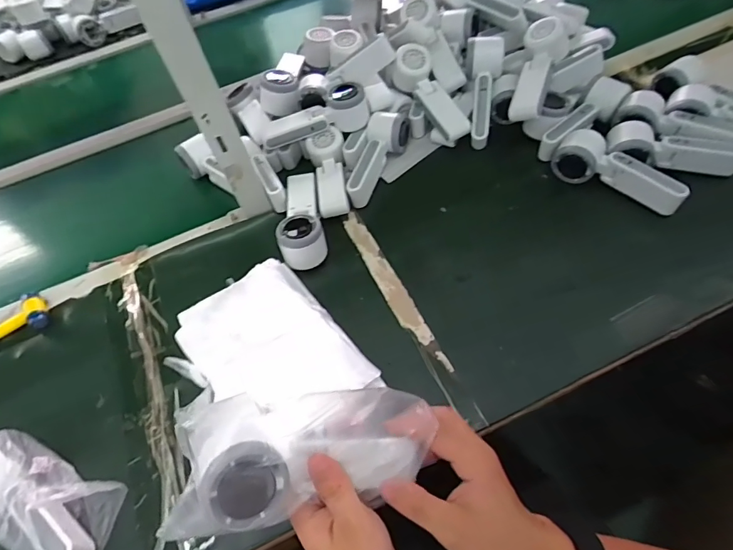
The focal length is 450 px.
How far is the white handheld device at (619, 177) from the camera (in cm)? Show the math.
Endpoints: (559, 144), (674, 212)
Real span ≈ 17.7 cm
Span in pixels = sqrt((674 - 559)^2 + (212 - 144)^2) = 134 px
Depth = focal length * real span / span in pixels = 450 * 17.7 / 134 = 59.4 cm
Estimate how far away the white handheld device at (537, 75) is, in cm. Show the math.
Endpoints: (552, 15), (530, 119)
Real span ≈ 15.0 cm
Span in pixels = sqrt((552 - 530)^2 + (119 - 15)^2) = 106 px
Depth = focal length * real span / span in pixels = 450 * 15.0 / 106 = 63.7 cm
